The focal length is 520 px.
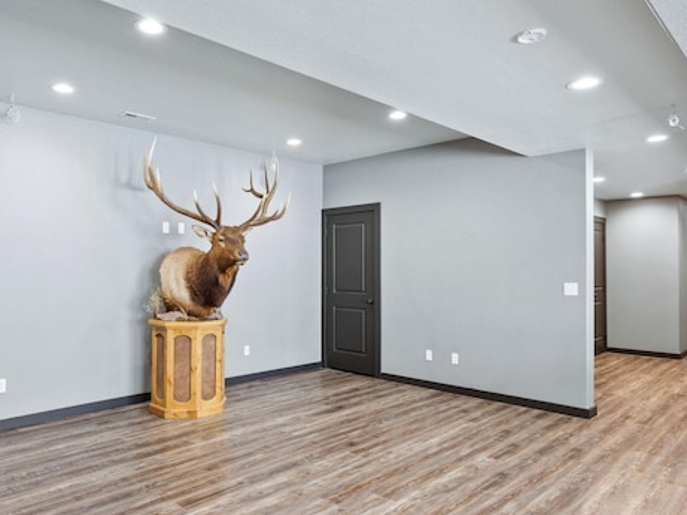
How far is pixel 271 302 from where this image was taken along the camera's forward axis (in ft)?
20.2

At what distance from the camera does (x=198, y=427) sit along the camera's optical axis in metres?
4.17

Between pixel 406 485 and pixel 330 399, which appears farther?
pixel 330 399

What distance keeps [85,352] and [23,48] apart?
260cm

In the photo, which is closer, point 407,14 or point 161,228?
point 407,14

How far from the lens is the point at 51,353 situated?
14.1ft

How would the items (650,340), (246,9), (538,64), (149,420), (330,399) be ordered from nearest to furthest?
(246,9) → (538,64) → (149,420) → (330,399) → (650,340)

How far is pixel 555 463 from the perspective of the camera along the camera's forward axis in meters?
3.68

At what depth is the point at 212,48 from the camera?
3.08 metres

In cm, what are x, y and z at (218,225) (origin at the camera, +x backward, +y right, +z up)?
(-468, -114, 29)

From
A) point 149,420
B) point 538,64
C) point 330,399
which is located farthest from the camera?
point 330,399

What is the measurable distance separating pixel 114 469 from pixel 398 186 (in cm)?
422

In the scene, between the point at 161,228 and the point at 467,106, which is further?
the point at 161,228

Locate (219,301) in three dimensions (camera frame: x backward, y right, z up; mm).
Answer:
(-4738, -1143, -405)

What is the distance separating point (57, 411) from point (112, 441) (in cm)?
89

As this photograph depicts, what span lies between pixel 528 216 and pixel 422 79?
262 centimetres

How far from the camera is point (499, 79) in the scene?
316 cm

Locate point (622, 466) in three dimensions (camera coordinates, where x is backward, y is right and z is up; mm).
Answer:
(-3680, 1871, -1417)

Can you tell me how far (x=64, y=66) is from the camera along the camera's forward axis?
10.9ft

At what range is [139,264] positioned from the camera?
16.1ft

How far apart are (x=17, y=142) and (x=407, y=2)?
3525mm

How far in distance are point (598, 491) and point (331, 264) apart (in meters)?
4.14

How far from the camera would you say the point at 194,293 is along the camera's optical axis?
4.71 metres
